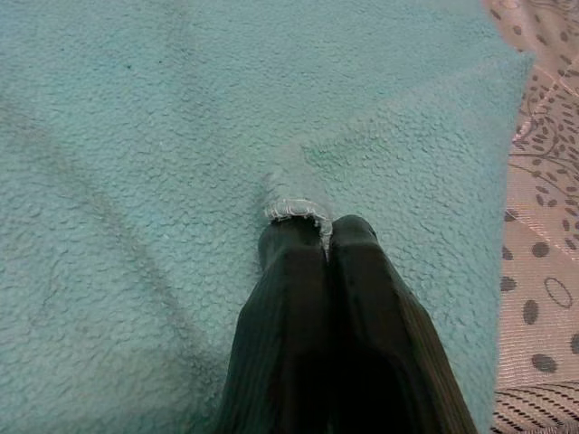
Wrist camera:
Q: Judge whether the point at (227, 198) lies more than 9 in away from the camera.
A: No.
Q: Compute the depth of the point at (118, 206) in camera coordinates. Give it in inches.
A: 3.8 in.
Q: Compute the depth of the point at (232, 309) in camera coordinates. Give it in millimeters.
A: 91 mm.
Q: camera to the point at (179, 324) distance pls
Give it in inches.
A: 3.4 in.
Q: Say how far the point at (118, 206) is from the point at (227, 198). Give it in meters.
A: 0.029 m.
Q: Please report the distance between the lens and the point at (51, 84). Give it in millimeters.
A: 111 mm.
